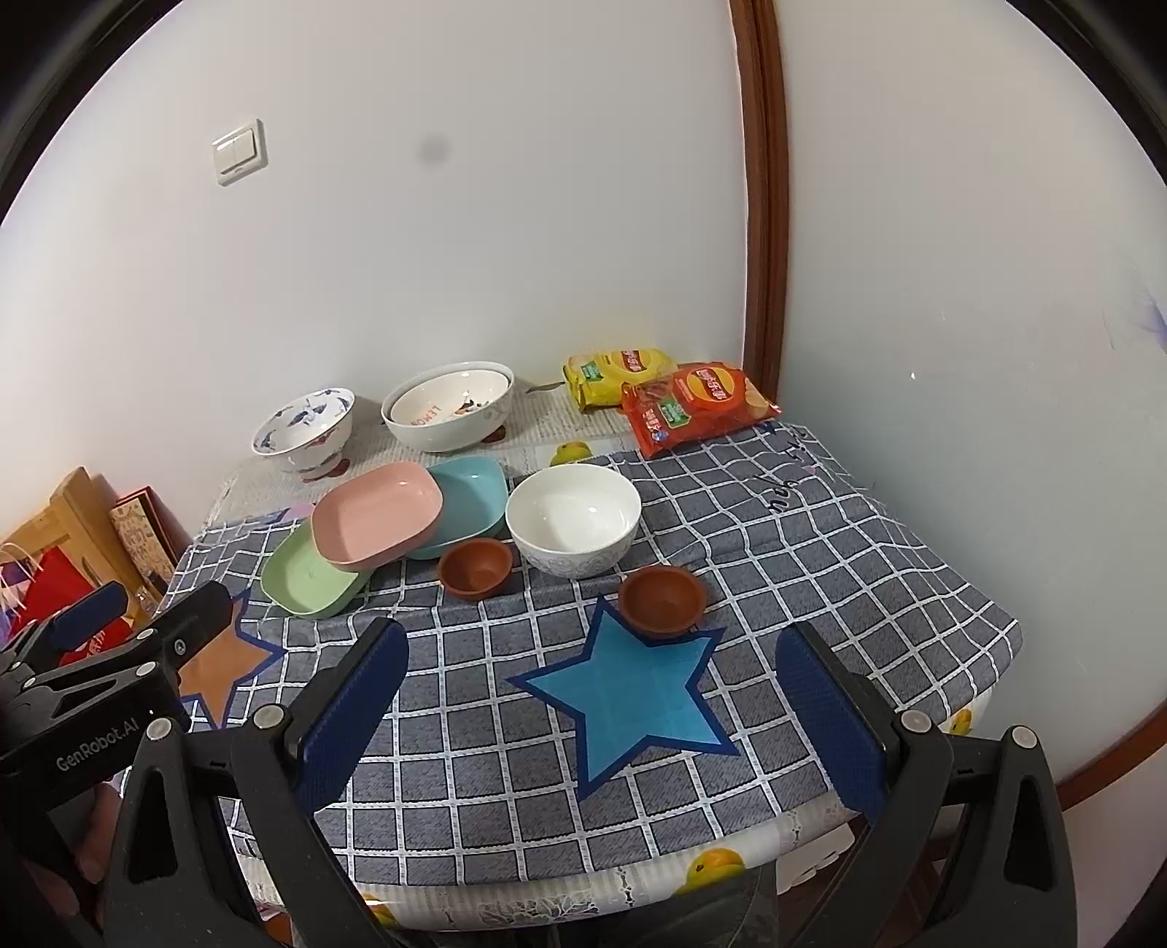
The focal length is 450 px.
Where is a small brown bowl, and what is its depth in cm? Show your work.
Location: (662, 600)
Opposite edges: (618, 601), (706, 601)
Size in the image = 706 - 618 = 88 px
Actual size: about 7.2 cm
Distance from the camera = focal length * actual size / size in the image = 450 * 7.2 / 88 = 36.8 cm
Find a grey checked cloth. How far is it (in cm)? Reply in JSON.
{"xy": [464, 782], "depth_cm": 27.0}
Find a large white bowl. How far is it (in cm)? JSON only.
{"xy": [305, 426], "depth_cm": 62.9}
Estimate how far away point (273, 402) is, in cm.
62.3
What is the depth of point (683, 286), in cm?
69.5
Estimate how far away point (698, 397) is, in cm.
55.6
